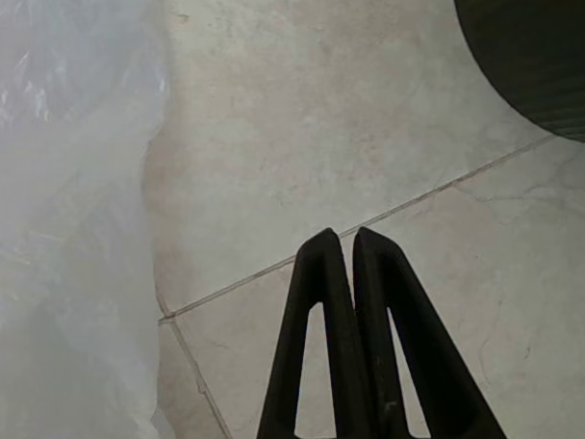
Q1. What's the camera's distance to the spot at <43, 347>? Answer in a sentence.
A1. From where the picture was taken, the spot at <43, 347> is about 23.7 centimeters away.

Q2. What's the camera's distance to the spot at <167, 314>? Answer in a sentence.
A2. From where the picture was taken, the spot at <167, 314> is about 36.0 centimeters away.

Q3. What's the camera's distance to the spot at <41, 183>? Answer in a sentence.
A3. From where the picture was taken, the spot at <41, 183> is about 25.0 centimeters away.

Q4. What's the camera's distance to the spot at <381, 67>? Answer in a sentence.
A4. From where the picture was taken, the spot at <381, 67> is about 38.1 centimeters away.

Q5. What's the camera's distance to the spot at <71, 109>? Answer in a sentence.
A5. From where the picture was taken, the spot at <71, 109> is about 26.7 centimeters away.

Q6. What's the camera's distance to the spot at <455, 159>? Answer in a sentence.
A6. From where the picture was taken, the spot at <455, 159> is about 39.1 centimeters away.

